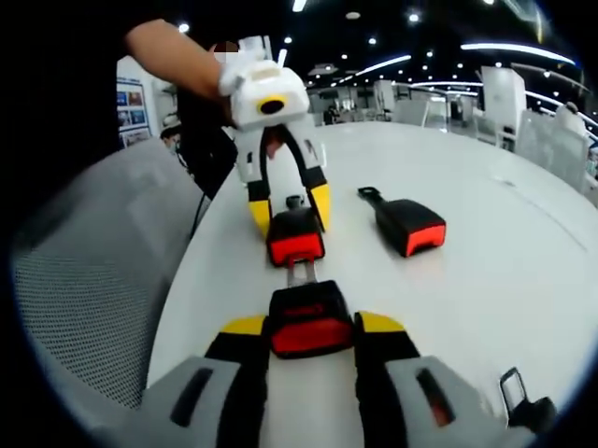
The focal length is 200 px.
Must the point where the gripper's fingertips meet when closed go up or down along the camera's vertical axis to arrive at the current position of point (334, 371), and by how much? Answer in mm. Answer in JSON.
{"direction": "down", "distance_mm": 24}

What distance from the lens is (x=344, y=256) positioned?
0.592ft

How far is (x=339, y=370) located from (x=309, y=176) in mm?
181

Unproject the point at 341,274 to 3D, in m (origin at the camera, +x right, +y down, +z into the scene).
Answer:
(0.030, 0.040, 0.162)

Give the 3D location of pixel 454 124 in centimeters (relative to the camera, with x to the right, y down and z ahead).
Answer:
(413.6, -288.2, 372.9)

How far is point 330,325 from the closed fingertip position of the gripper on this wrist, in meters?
0.03

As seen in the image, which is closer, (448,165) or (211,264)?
(211,264)

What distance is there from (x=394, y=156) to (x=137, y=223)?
0.55 meters

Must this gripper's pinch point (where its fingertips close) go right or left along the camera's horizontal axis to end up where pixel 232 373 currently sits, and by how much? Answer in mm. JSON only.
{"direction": "left", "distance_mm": 30}

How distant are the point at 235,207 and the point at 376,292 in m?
0.26

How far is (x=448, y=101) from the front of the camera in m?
3.69

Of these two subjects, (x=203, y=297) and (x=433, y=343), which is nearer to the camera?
(x=433, y=343)

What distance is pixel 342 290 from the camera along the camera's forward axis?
14.8 cm

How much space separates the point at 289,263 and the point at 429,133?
1.04m

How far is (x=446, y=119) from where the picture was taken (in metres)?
3.93

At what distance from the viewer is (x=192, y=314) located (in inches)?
5.64

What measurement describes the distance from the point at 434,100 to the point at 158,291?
22.085 ft

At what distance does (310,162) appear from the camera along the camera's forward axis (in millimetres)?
205

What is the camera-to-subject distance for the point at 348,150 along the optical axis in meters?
0.55

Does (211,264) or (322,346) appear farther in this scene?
(211,264)

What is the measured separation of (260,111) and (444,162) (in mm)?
443

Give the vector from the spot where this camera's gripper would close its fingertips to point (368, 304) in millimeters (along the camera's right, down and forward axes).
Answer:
(42, -6, 6)

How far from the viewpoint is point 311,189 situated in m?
0.21

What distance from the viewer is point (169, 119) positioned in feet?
5.78

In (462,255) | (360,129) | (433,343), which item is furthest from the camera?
(360,129)

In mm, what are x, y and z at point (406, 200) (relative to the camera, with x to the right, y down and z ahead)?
(111, -31, 195)

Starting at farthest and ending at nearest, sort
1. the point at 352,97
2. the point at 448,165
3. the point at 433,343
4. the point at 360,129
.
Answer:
1. the point at 352,97
2. the point at 360,129
3. the point at 448,165
4. the point at 433,343
